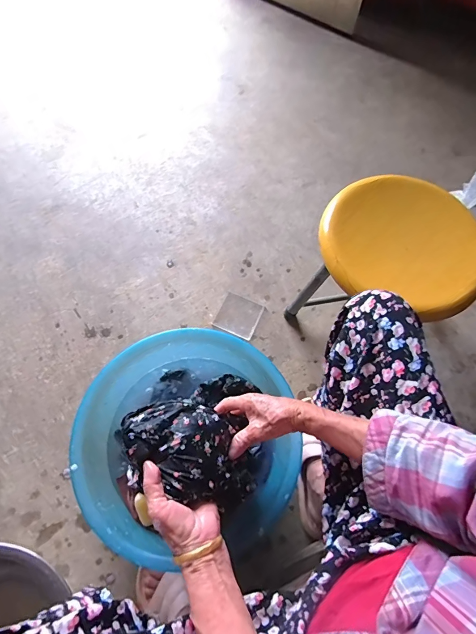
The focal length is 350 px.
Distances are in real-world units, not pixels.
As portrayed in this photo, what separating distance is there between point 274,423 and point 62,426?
20.13 inches

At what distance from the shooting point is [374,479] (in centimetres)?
38.2

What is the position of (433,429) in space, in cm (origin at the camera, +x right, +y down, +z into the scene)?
(20.8, 12.0, 37.0)

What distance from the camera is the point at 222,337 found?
0.68 m

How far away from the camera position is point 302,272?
0.90m

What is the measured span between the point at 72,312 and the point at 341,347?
0.65 meters

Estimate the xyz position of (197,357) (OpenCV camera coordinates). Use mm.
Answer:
(-86, 88, 744)

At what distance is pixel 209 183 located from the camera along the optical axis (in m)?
1.02

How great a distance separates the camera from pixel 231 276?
889mm

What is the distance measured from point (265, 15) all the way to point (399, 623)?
192.0cm

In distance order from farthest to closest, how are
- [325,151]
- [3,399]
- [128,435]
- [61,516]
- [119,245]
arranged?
[325,151] > [119,245] > [3,399] > [61,516] > [128,435]

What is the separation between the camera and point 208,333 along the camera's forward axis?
2.236 feet

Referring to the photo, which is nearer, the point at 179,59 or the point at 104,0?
the point at 179,59

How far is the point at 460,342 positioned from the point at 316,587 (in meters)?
0.69

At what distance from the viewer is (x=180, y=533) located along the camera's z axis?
375 millimetres

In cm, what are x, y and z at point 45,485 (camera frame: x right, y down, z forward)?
(-38.3, 33.5, 69.0)

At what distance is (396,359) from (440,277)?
253 millimetres

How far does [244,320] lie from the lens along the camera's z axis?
84.1 cm

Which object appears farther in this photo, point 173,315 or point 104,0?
point 104,0

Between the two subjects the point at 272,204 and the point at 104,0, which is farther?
the point at 104,0

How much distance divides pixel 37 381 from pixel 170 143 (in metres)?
0.79

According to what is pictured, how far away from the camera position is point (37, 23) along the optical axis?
1398 millimetres

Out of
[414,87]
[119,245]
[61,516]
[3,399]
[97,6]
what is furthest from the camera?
[97,6]
